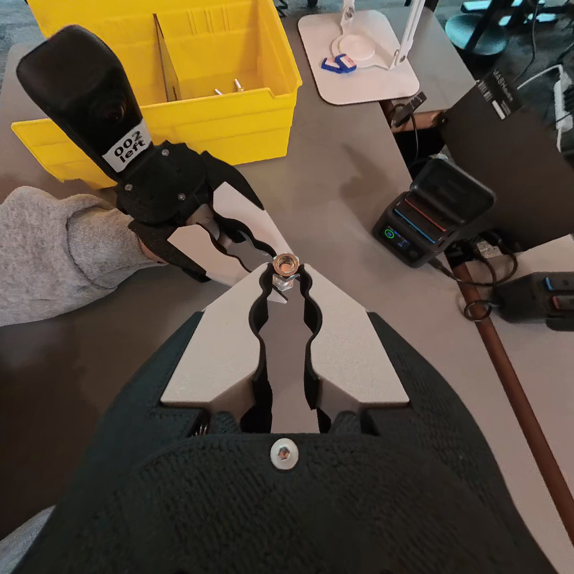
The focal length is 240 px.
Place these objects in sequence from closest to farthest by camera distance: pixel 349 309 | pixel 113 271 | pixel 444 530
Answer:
pixel 444 530, pixel 349 309, pixel 113 271

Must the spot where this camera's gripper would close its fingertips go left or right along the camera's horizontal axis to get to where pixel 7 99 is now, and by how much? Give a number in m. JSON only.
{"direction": "left", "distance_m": 0.428}

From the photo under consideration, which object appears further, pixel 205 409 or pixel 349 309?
pixel 349 309

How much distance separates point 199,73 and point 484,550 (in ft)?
1.763

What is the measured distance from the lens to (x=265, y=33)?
1.050 feet

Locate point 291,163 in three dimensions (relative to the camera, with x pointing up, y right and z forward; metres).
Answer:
(0.178, 0.006, 0.347)

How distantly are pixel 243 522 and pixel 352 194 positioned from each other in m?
0.351

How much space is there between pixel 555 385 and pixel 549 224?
18.7cm

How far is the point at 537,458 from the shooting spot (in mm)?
242

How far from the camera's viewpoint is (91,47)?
11.4 cm

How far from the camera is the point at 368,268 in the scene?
0.301 metres

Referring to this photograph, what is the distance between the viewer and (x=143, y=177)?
18.9 cm

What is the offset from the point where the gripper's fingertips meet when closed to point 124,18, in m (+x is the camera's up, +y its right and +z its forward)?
(0.334, -0.210, 0.157)

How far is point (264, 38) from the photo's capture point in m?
0.332

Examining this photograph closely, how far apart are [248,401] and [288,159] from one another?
13.90 inches

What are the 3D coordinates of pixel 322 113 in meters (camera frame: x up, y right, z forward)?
(0.272, 0.056, 0.378)

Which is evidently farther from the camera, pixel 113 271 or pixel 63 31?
pixel 113 271

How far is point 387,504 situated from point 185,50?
1.712 feet

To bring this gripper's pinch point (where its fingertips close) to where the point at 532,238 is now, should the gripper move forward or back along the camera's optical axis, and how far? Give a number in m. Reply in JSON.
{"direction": "forward", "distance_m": 0.151}

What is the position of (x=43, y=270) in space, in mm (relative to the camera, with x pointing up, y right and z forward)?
(15, -225, 223)

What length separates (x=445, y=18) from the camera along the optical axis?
1564 mm

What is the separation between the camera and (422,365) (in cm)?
7.4

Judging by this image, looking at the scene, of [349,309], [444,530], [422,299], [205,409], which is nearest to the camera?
[444,530]

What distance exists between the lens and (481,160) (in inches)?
13.71

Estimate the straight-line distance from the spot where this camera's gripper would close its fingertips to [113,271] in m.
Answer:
0.204

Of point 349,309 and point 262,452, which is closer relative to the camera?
point 262,452

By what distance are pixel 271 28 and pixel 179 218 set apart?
0.294 metres
